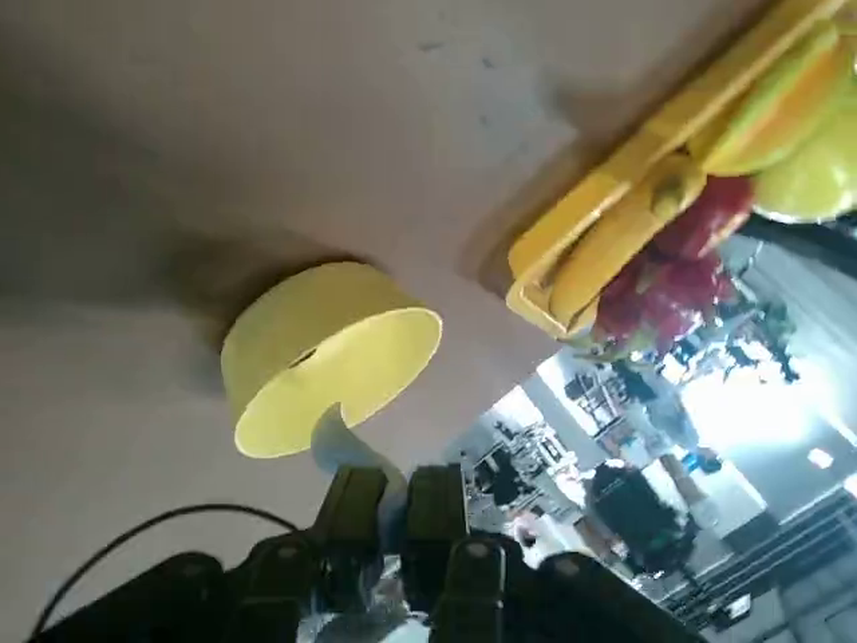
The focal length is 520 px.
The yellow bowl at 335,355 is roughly 10 cm across.
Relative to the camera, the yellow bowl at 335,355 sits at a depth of 32 cm.
